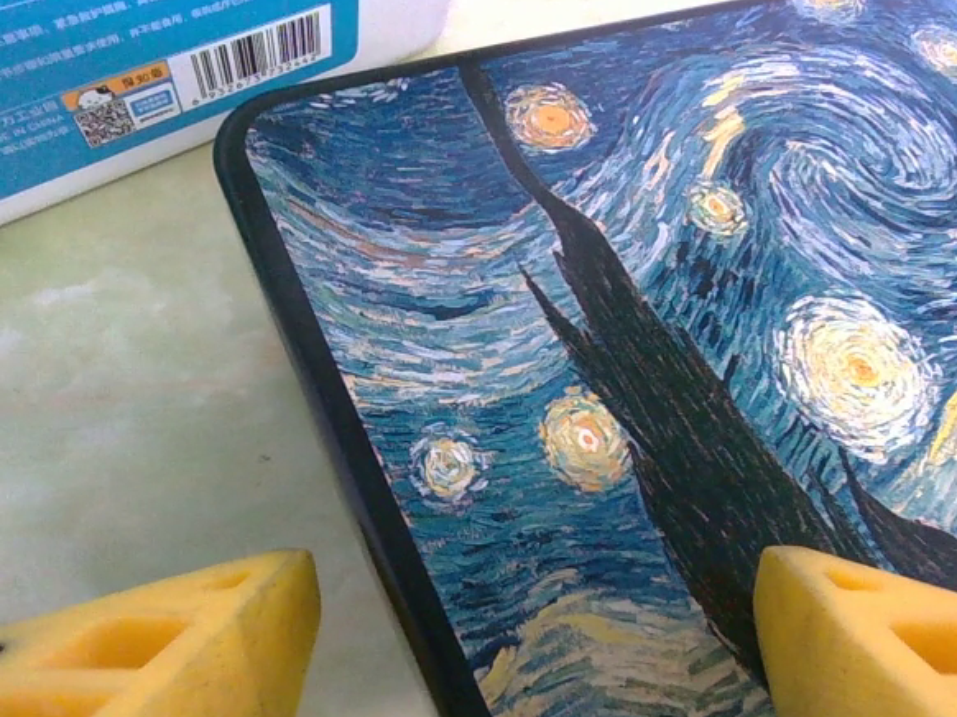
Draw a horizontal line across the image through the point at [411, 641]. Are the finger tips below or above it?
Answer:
The finger tips appear above the point at [411, 641] in the image.
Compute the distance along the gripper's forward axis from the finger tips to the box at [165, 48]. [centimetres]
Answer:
Around 10.3 centimetres to go.
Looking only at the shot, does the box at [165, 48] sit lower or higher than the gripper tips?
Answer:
In the shot, the box at [165, 48] appears higher than the gripper tips.
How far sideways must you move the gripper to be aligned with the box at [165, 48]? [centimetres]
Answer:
My estimate is 9.2 centimetres to the left.
